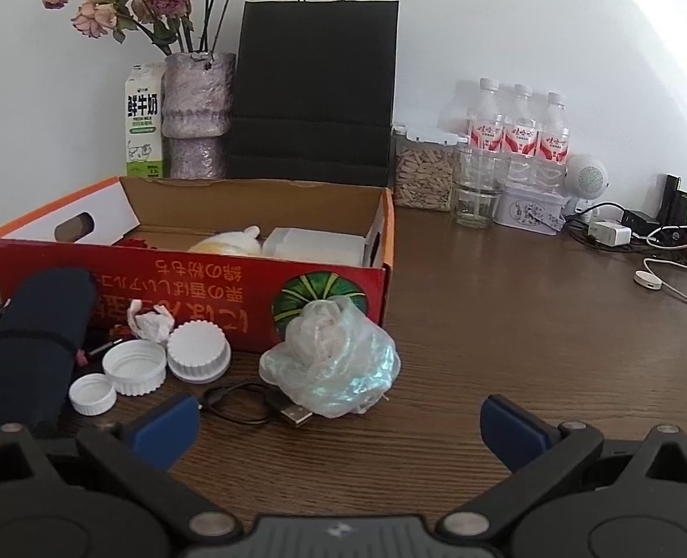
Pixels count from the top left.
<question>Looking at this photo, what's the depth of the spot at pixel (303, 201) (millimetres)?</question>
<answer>470 millimetres</answer>
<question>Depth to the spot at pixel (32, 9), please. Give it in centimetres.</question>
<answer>69.2 centimetres</answer>
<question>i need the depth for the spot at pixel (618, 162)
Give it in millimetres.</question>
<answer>680 millimetres</answer>
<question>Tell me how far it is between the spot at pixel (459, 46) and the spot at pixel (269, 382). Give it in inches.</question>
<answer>26.2 inches</answer>
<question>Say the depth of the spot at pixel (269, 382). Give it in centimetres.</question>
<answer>25.0 centimetres</answer>
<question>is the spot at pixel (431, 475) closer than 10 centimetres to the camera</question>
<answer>Nope</answer>
